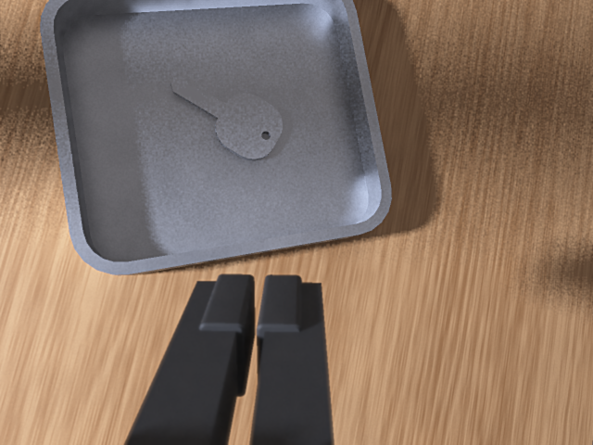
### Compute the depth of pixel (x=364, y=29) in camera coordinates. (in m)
roughly 0.251 m

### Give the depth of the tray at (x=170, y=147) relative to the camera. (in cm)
roughly 22.0 cm

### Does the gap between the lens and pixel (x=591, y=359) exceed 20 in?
no

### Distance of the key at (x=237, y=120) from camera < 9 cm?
no

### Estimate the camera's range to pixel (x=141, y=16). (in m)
roughly 0.224 m

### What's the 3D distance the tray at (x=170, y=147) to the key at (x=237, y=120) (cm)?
roughly 3.2 cm

